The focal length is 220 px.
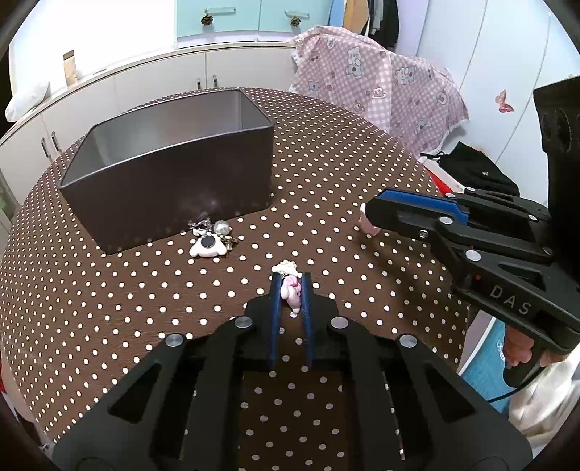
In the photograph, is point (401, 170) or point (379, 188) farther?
point (401, 170)

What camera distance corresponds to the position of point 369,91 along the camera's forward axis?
0.65 m

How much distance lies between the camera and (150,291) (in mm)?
114

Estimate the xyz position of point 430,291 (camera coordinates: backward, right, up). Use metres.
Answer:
(-0.136, 0.102, -0.050)

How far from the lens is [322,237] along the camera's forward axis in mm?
156

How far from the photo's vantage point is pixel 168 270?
0.410 ft

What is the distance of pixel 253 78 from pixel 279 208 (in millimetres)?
900

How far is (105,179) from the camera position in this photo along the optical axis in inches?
3.47

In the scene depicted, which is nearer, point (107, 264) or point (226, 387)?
point (226, 387)

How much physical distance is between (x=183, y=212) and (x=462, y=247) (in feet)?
0.51

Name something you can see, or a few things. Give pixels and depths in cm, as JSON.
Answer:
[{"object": "polka-dot tablecloth", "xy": [109, 308], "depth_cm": 9.9}, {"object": "pink charm", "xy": [291, 292], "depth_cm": 11.8}]

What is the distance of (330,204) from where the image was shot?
179 millimetres

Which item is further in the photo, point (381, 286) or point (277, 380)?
point (381, 286)

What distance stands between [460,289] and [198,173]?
141 mm

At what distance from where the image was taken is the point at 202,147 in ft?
0.35

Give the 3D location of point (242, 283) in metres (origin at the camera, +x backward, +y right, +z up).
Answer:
(-0.128, -0.029, -0.035)

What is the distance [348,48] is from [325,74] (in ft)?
0.60

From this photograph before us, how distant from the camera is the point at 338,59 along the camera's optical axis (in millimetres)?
699
